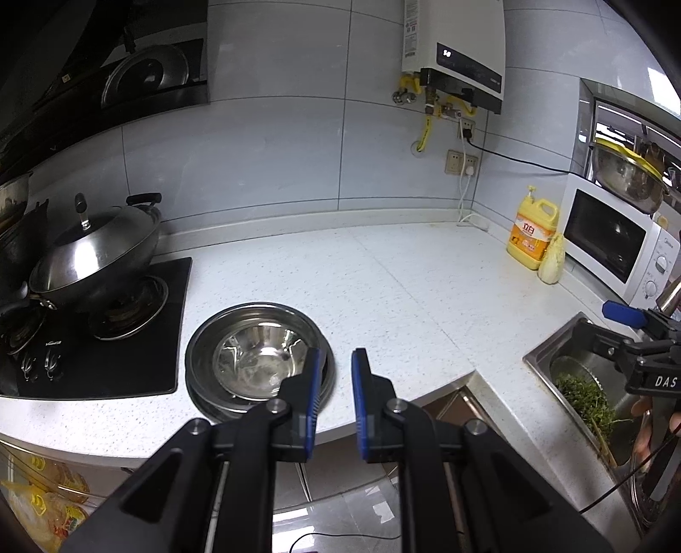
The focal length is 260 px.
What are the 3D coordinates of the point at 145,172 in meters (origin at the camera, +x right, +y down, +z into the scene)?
(-0.487, -0.293, 0.485)

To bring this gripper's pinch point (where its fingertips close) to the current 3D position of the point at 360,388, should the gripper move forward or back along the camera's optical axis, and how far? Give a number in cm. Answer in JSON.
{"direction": "back", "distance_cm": 3.7}

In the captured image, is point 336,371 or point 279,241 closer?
point 336,371

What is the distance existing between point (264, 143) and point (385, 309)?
1.640 feet

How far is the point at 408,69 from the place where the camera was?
51.1 centimetres

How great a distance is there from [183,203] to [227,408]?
0.564 meters

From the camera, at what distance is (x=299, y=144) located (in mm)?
607

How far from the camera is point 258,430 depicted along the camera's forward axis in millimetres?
67

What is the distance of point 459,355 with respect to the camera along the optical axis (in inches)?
15.17

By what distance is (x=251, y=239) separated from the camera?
2.259ft

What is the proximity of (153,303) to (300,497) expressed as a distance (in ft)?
2.325

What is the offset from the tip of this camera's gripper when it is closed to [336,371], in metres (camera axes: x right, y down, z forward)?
(-0.001, 0.084, 0.226)

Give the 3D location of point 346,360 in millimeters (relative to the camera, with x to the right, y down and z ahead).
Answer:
(14, 108, 374)

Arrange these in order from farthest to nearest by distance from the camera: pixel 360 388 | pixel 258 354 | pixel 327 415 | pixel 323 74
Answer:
pixel 323 74
pixel 258 354
pixel 327 415
pixel 360 388

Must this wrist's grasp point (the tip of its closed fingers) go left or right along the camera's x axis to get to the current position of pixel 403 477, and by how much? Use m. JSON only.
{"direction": "right", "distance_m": 0.019}

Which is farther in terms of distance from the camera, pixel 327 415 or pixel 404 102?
pixel 404 102

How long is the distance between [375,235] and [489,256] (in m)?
0.364

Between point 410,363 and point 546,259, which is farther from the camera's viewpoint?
point 546,259

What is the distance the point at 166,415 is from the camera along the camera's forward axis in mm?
261

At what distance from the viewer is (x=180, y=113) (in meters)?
0.441

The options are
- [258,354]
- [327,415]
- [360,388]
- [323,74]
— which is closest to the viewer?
[360,388]

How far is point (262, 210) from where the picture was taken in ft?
2.218

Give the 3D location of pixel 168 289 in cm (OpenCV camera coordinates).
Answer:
(-35.8, 0.5, 47.2)

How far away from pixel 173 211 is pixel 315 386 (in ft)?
2.255

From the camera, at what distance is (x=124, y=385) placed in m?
0.276

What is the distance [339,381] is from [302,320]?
100 mm

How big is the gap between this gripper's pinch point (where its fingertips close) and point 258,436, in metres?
0.071
